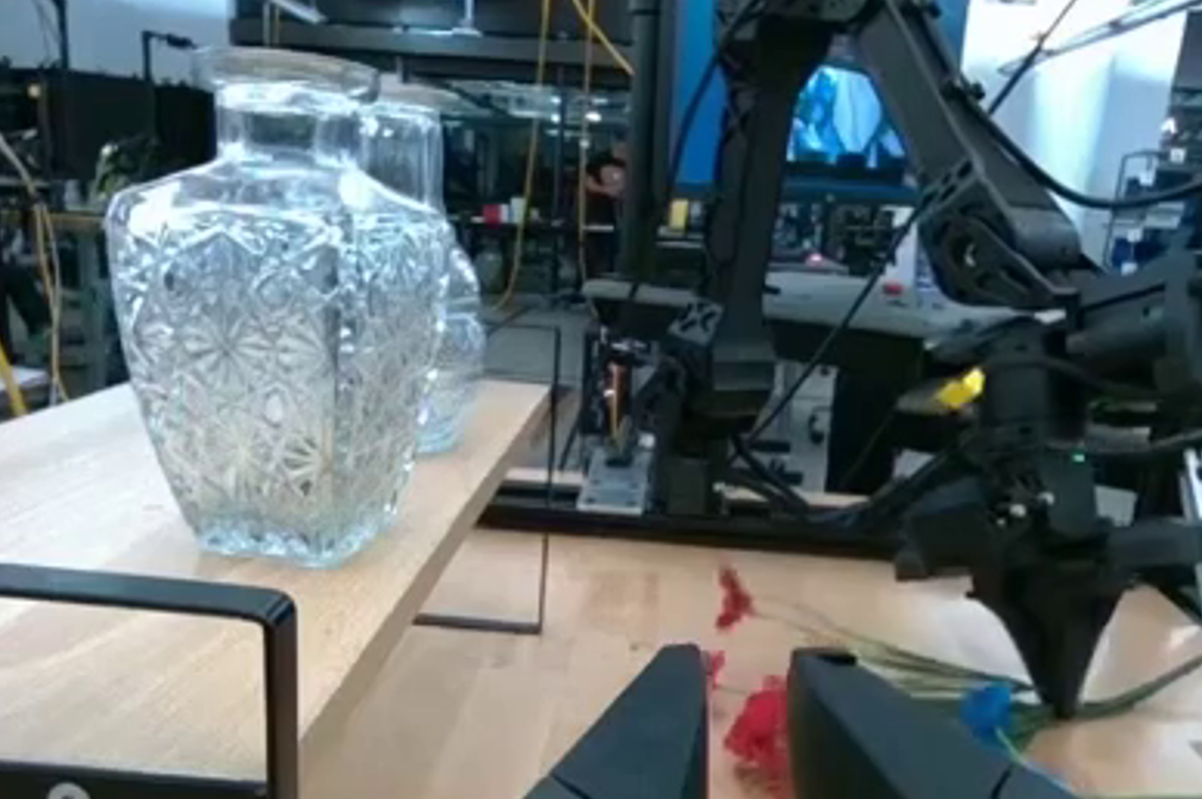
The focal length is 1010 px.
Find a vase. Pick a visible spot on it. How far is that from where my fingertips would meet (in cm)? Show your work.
Where the fingertips would meet: pixel (739, 675), depth ≈ 11.0 cm
Vase: pixel (277, 258), depth ≈ 24.6 cm
Ahead = object depth - fingertip depth = 24.6 - 11.0 = 13.6 cm
Right of the fingertips ≈ -10.1 cm
Down from the fingertips ≈ -7.8 cm
Distance = √(ahead² + right² + down²) = √(13.6² + (-10.1)² + (-7.8)²) = 18.6 cm
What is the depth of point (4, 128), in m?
4.202
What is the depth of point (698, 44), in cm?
107.7
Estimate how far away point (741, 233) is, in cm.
69.6
